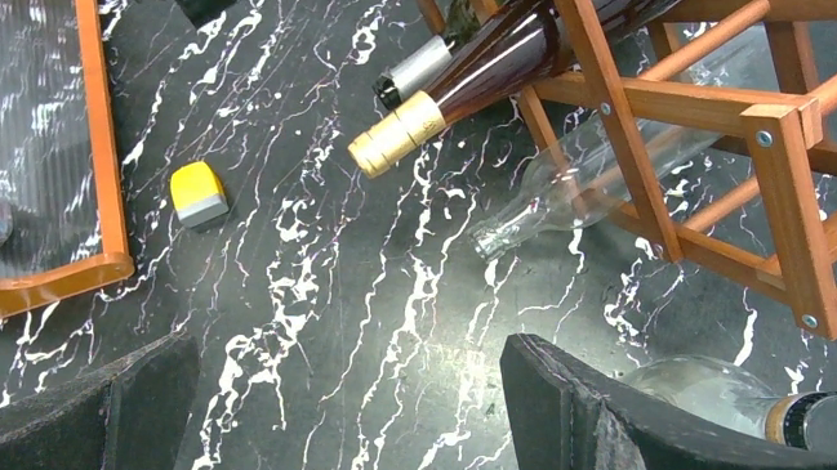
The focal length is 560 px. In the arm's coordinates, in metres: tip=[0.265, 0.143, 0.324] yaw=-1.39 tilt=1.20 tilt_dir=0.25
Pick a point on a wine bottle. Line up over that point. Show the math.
Wine bottle: at (404, 79)
Where the gripper would land: (438, 422)
Offset right in the image ≈ -0.011 m
Offset up in the image ≈ 0.272 m
Image right, in the arm's axes = (cos(yaw), sin(yaw)) = (cos(-1.39), sin(-1.39)) = (0.180, -0.984)
Image up, in the arm's axes = (-sin(yaw), cos(yaw)) = (0.984, 0.180)
Move = offset right · image right + offset up · image up = -0.011 · (0.180, -0.984) + 0.272 · (0.984, 0.180) = (0.266, 0.060) m
Target = tip + move = (0.265, 0.143) + (0.266, 0.060) = (0.531, 0.203) m
Distance to move = √(0.266² + 0.060²) = 0.273 m
Lined up already (within 0.02 m)? 0.273 ≥ 0.02, so no
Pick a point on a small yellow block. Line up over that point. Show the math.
Small yellow block: at (199, 196)
Where the gripper would land: (438, 422)
Offset right in the image ≈ -0.204 m
Offset up in the image ≈ 0.201 m
Image right, in the arm's axes = (cos(yaw), sin(yaw)) = (cos(-1.39), sin(-1.39)) = (0.180, -0.984)
Image up, in the arm's axes = (-sin(yaw), cos(yaw)) = (0.984, 0.180)
Move = offset right · image right + offset up · image up = -0.204 · (0.180, -0.984) + 0.201 · (0.984, 0.180) = (0.161, 0.237) m
Target = tip + move = (0.265, 0.143) + (0.161, 0.237) = (0.426, 0.380) m
Distance to move = √(0.161² + 0.237²) = 0.287 m
Lined up already (within 0.02 m)? 0.287 ≥ 0.02, so no
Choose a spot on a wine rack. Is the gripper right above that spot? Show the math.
Wine rack: at (768, 121)
Where the gripper would land: (438, 422)
Offset right in the image ≈ 0.158 m
Offset up in the image ≈ 0.101 m
Image right, in the arm's axes = (cos(yaw), sin(yaw)) = (cos(-1.39), sin(-1.39)) = (0.180, -0.984)
Image up, in the arm's axes = (-sin(yaw), cos(yaw)) = (0.984, 0.180)
Move = offset right · image right + offset up · image up = 0.158 · (0.180, -0.984) + 0.101 · (0.984, 0.180) = (0.128, -0.137) m
Target = tip + move = (0.265, 0.143) + (0.128, -0.137) = (0.393, 0.006) m
Distance to move = √(0.128² + (-0.137)²) = 0.187 m
Lined up (within 0.02 m)? 0.187 ≥ 0.02, so no
